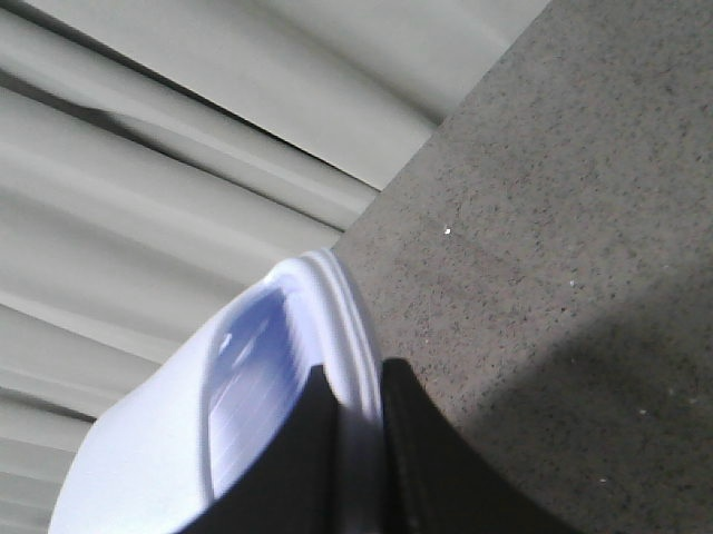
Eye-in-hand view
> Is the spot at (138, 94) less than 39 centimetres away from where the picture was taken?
No
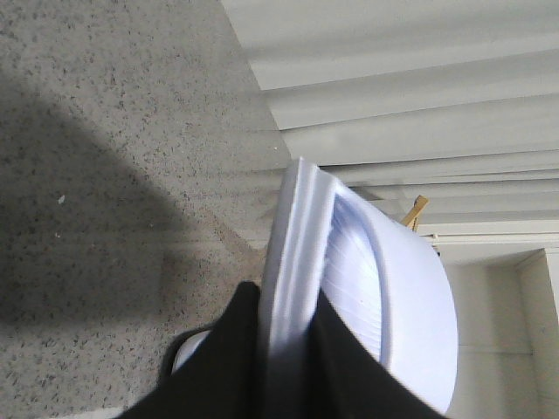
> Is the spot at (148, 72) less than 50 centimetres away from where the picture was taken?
Yes
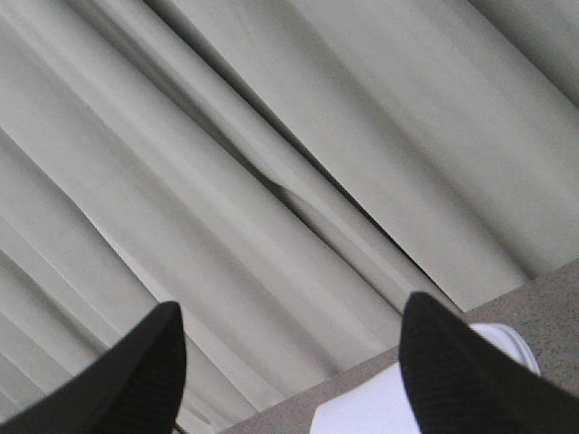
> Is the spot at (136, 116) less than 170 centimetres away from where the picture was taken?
Yes
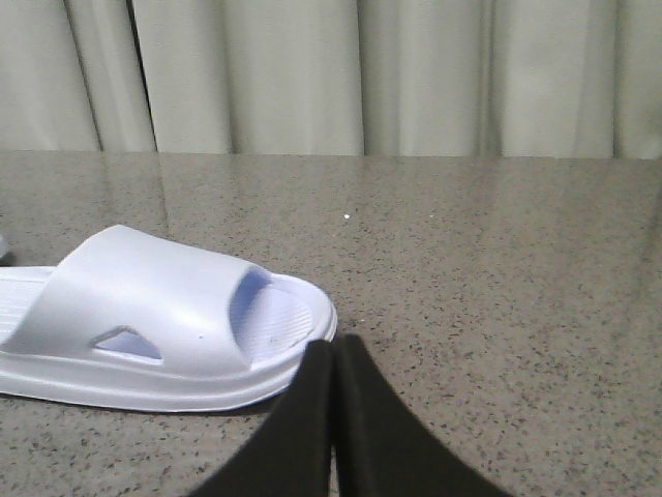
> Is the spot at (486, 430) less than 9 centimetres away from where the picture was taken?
No
